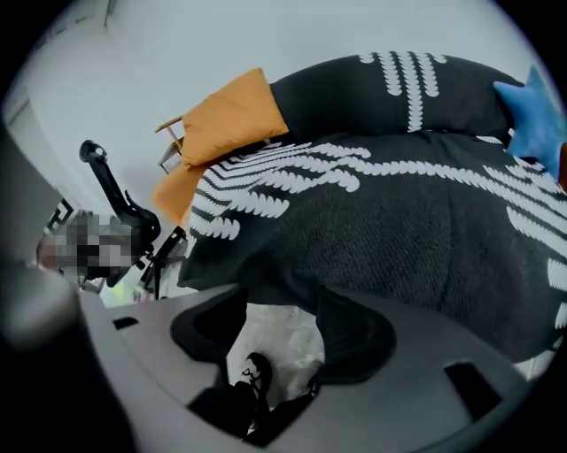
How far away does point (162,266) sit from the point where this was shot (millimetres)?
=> That's 1002mm.
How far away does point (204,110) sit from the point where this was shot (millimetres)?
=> That's 440mm.
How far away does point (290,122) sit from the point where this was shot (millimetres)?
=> That's 474mm.
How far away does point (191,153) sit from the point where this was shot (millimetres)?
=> That's 486mm.
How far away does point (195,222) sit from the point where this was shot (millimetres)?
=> That's 355mm.
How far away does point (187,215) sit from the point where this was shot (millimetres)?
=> That's 528mm.
